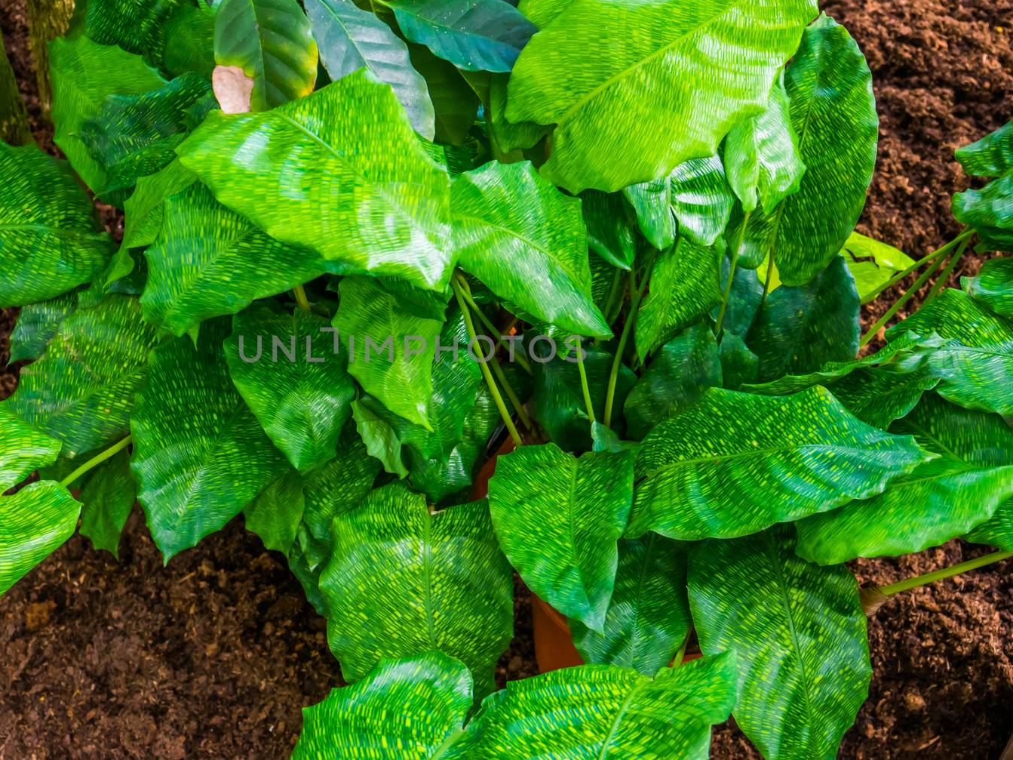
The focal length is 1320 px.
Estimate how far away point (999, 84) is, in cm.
124.5
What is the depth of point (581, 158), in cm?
73.7
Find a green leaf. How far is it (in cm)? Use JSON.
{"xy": [753, 453], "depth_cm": 75.9}
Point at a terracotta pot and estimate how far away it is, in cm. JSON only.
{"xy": [541, 609], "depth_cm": 94.3}
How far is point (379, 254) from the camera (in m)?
0.620
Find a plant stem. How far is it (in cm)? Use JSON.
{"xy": [486, 370], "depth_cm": 87.7}
